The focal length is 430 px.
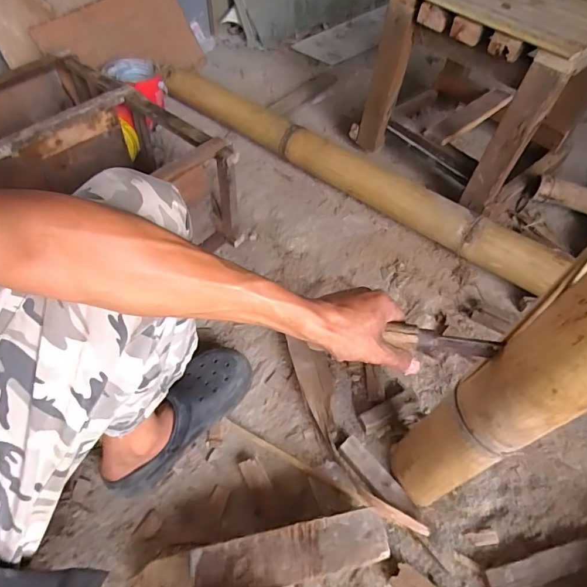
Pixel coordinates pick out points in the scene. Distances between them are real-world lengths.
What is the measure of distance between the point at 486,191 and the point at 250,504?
752 mm

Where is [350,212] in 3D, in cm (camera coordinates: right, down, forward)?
(13.4, -19.9, 101.9)

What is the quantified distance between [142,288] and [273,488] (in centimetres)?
48.6

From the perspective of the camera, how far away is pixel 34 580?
1.264ft

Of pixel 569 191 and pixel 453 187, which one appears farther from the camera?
pixel 453 187

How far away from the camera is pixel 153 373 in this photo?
53.6cm

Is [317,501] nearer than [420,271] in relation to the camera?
Yes

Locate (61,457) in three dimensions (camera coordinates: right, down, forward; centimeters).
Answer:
(-20.2, 13.8, 39.6)

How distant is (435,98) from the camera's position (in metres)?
1.242

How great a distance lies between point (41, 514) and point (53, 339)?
154 millimetres

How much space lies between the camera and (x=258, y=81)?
134.6 cm

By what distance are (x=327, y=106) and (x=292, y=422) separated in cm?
95.7

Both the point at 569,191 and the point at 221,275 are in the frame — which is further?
the point at 569,191

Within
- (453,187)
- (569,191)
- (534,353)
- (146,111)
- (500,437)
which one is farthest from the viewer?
(453,187)

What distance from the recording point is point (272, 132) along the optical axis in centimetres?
105.0

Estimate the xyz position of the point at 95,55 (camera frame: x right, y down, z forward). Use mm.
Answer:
(-548, -659, 1098)

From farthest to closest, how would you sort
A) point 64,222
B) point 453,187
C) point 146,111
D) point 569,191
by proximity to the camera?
1. point 453,187
2. point 569,191
3. point 146,111
4. point 64,222

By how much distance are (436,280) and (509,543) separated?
1.449 feet

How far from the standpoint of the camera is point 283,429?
2.529 feet

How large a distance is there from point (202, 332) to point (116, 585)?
0.393 metres

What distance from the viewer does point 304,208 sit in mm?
1019

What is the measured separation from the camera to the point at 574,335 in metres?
0.376

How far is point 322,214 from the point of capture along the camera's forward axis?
1016 millimetres
